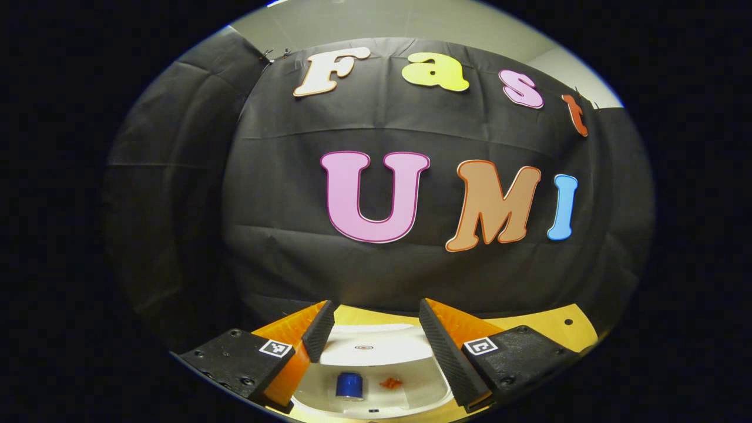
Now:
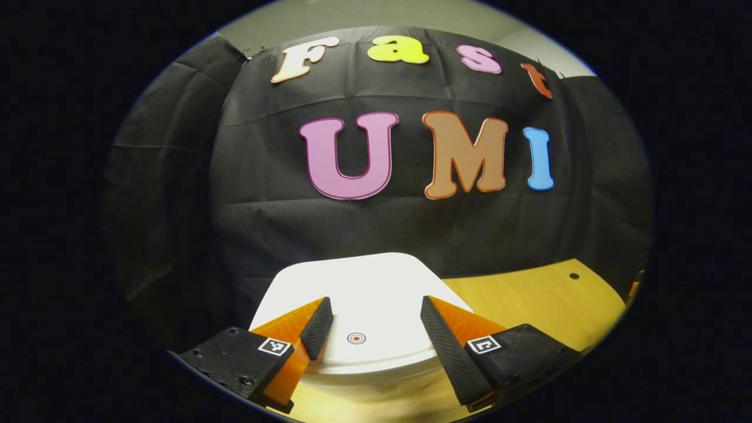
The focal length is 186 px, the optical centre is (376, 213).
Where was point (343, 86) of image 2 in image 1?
[372, 113]
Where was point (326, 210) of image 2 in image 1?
[342, 249]
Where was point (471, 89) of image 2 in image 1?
[510, 128]
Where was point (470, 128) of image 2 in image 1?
[504, 178]
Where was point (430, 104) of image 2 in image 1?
[465, 146]
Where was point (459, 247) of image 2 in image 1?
[468, 292]
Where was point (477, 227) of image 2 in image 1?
[489, 276]
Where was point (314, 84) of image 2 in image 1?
[340, 105]
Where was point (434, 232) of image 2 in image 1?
[447, 279]
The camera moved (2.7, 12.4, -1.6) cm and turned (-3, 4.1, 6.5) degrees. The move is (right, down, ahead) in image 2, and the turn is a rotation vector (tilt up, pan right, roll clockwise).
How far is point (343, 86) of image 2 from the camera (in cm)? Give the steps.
In image 1: (372, 113)
Lens distortion: too large to triangulate
Estimated depth ≈ 48.2 cm
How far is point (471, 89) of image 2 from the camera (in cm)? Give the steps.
In image 1: (510, 128)
Lens distortion: too large to triangulate
Estimated depth ≈ 44.5 cm
